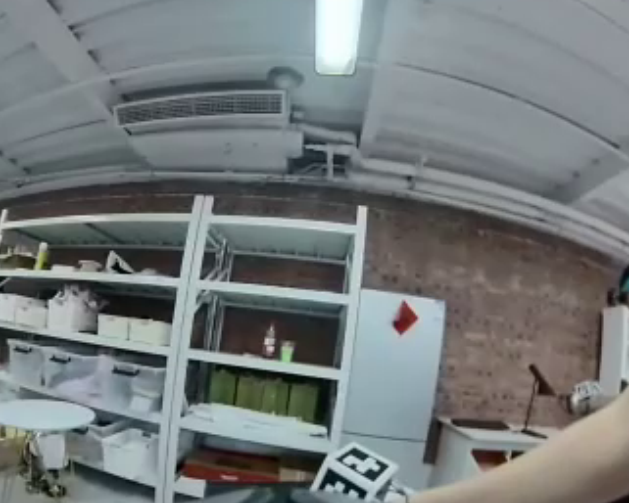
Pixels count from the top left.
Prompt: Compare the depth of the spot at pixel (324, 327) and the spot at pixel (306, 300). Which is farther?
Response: The spot at pixel (324, 327).

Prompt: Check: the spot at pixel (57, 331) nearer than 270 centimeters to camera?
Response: Yep.

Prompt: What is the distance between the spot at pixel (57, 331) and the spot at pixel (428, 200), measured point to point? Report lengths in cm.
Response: Roughly 313 centimeters.

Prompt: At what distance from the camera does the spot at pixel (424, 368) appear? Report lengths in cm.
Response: Roughly 163 centimeters.

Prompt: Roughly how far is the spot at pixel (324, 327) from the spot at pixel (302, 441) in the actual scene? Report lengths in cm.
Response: Roughly 97 centimeters.

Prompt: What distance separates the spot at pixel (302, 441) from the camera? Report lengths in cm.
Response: Roughly 143 centimeters.

